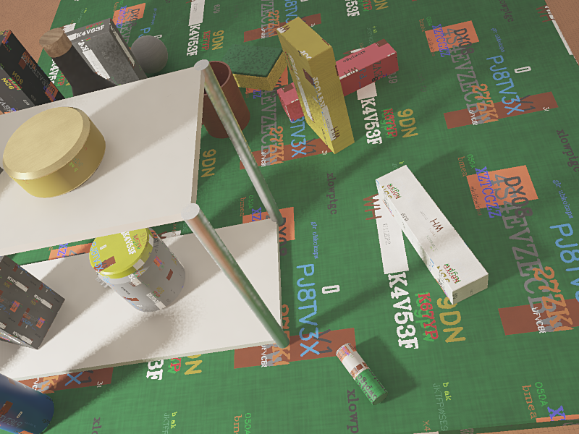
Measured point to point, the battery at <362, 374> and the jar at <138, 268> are 28.7 centimetres apart.
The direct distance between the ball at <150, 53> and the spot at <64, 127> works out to 55.4 centimetres.
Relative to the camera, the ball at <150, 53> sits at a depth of 98.0 centimetres.
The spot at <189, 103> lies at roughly 50.4 centimetres from the camera.
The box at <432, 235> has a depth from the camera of 64.2 centimetres.
